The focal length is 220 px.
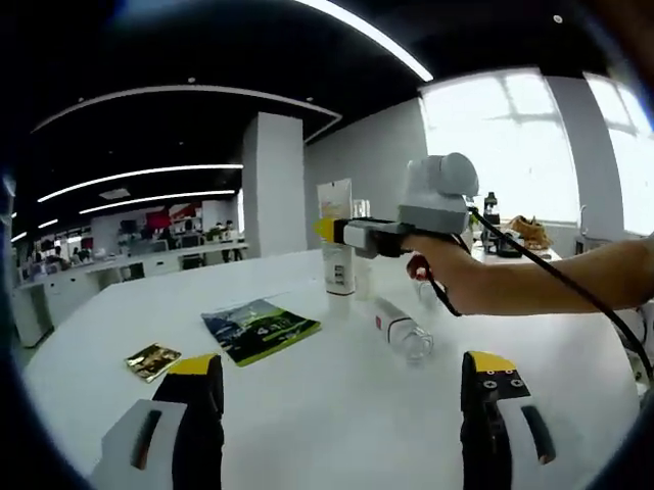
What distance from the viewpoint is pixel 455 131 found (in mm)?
1874

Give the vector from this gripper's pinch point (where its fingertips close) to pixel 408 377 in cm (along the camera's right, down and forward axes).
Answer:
(6.4, 5.3, 3.5)

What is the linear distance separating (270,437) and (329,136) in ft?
13.14

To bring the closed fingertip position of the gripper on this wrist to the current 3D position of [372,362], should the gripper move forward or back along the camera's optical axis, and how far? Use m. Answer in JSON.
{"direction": "forward", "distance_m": 0.062}

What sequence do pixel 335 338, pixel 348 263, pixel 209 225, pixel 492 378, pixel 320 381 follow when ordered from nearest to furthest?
pixel 492 378, pixel 320 381, pixel 335 338, pixel 348 263, pixel 209 225

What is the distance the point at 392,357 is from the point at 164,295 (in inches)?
19.58

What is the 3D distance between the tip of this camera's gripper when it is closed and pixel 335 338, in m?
0.12

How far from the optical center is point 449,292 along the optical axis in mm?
194

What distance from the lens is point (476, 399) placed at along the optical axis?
2.18 inches

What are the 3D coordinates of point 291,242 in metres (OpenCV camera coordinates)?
(-0.601, -0.197, 2.835)

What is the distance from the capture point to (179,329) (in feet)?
0.79

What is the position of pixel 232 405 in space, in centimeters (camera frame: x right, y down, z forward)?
(-8.1, 11.6, 12.5)

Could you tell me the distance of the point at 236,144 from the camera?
10.851 feet

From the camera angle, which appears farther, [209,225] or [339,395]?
[209,225]

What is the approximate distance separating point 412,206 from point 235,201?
200.60 inches

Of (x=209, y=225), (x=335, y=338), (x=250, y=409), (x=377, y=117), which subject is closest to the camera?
(x=250, y=409)

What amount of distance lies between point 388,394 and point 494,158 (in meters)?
2.46

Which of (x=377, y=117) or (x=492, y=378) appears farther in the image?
(x=377, y=117)

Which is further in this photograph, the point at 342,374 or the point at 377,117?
the point at 377,117

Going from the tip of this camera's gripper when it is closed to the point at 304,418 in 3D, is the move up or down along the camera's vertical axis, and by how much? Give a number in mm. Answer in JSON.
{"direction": "down", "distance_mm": 63}

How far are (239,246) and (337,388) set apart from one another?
2.61 metres

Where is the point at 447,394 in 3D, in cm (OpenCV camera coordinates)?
(8.6, 10.8, 12.9)

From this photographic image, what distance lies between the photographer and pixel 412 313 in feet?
0.95

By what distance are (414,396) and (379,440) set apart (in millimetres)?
50

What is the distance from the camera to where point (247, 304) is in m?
0.35

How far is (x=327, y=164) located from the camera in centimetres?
349.6

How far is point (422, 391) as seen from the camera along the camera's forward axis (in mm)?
139
